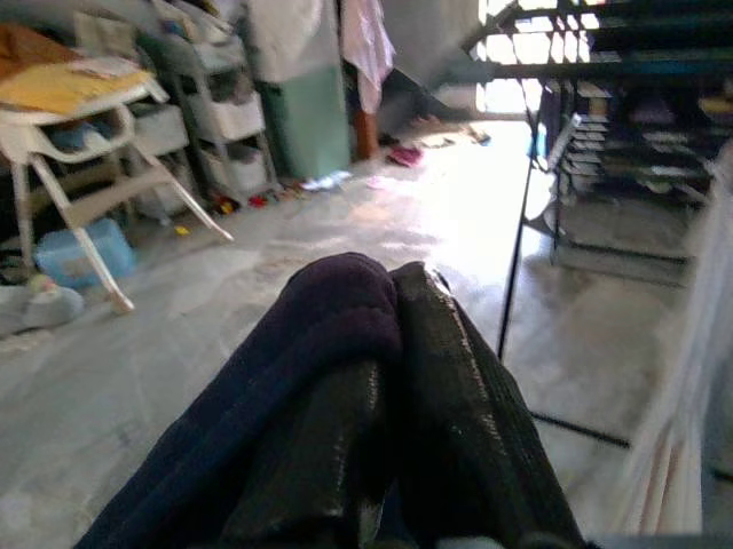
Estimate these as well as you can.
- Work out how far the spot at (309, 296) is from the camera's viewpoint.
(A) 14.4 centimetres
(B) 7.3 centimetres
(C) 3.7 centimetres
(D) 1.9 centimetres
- B
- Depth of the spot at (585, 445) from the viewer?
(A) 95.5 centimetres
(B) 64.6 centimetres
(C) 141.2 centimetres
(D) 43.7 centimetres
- A
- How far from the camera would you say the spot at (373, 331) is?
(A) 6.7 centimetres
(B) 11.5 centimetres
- A
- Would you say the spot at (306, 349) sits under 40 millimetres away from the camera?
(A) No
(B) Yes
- A
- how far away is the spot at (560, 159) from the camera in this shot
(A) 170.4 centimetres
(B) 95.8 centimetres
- B
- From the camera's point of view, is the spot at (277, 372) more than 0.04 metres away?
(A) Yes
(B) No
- A
